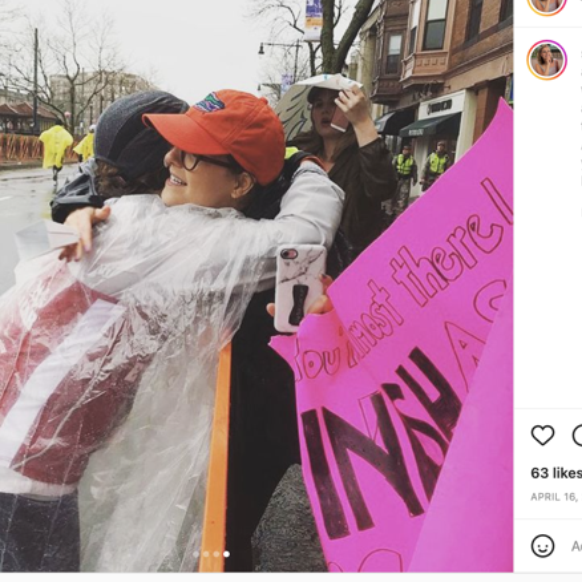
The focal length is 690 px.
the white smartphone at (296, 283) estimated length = 5.8 inches
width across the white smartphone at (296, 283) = 3.2 inches
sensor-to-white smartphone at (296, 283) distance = 44.5 inches
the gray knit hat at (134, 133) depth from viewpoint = 48.5 inches
